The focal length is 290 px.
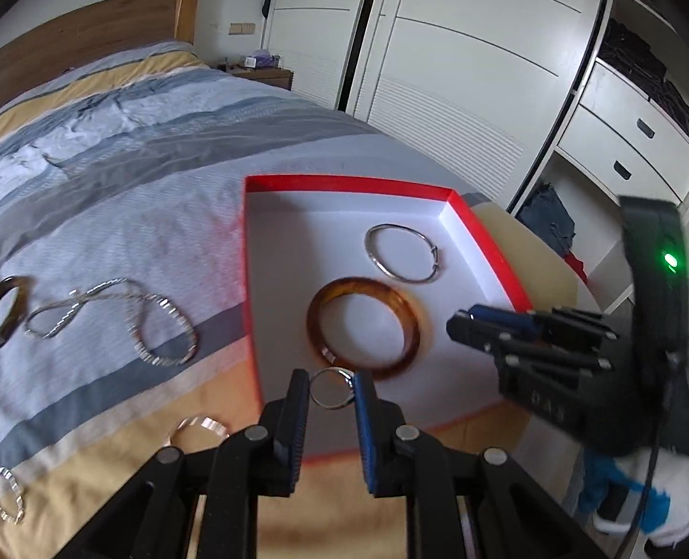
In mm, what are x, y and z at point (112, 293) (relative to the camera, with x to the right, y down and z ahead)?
(-163, 6, 158)

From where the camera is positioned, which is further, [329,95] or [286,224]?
[329,95]

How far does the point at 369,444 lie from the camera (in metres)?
0.070

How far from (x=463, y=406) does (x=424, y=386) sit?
0.032m

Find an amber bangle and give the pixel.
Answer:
(408, 319)

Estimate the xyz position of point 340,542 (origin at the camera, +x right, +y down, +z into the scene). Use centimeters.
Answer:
(0.0, 13.1, 10.1)

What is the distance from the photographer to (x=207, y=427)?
0.128 meters

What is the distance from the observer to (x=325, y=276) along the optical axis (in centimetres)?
21.2

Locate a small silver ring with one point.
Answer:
(330, 405)

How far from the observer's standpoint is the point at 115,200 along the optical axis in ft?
0.710

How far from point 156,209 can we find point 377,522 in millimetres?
287

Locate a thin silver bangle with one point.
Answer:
[384,267]

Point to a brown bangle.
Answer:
[2,310]

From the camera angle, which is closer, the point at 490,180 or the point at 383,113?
the point at 490,180

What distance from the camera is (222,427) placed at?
0.428 feet

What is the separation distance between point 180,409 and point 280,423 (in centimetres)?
9.3

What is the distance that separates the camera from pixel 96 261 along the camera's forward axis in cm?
16.9

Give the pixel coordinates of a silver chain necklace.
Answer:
(147,319)

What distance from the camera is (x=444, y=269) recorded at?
25.2 centimetres

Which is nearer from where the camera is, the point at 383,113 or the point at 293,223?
the point at 293,223

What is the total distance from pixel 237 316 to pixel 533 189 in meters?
1.155

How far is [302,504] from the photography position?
0.113 metres
